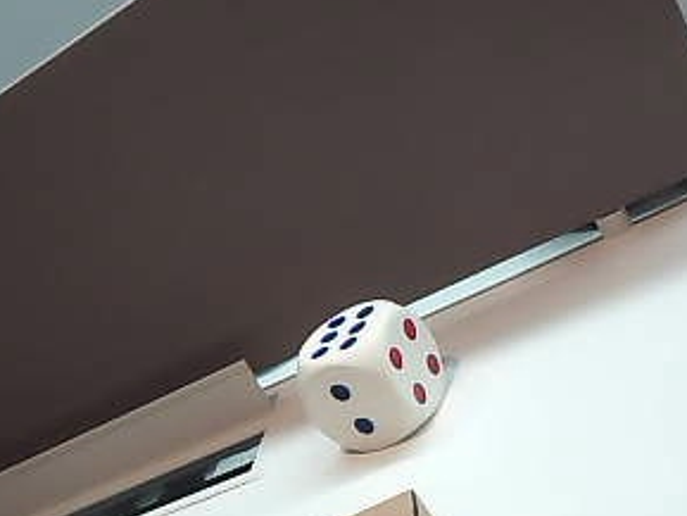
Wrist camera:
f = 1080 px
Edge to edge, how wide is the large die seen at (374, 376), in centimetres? 10.4 centimetres
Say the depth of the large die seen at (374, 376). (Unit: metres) 0.748 metres
